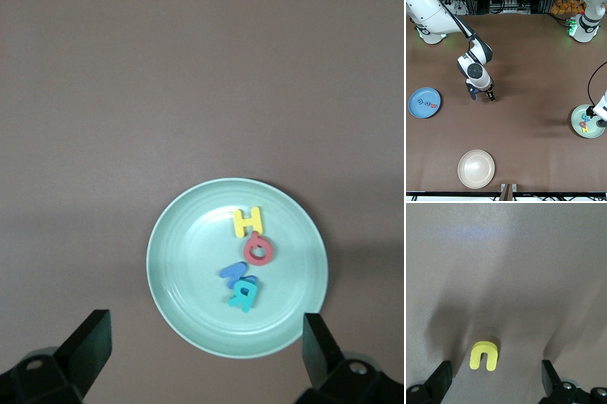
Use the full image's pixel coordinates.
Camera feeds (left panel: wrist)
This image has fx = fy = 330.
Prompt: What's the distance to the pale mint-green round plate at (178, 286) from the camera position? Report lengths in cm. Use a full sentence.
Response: Looking through the camera, the pale mint-green round plate at (178, 286) is about 38.6 centimeters away.

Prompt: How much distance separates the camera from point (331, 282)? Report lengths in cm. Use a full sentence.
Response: Point (331, 282) sits 34.8 centimeters from the camera.

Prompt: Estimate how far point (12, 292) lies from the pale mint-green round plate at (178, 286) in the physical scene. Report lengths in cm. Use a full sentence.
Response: In the real scene, the pale mint-green round plate at (178, 286) and point (12, 292) are separated by 24.1 centimeters, point to point.

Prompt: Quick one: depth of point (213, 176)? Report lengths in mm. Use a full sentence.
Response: Point (213, 176) is at a depth of 377 millimeters.

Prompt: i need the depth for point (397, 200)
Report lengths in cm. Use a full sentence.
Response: In this image, the depth of point (397, 200) is roughly 32.5 centimeters.

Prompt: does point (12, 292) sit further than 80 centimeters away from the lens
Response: No.

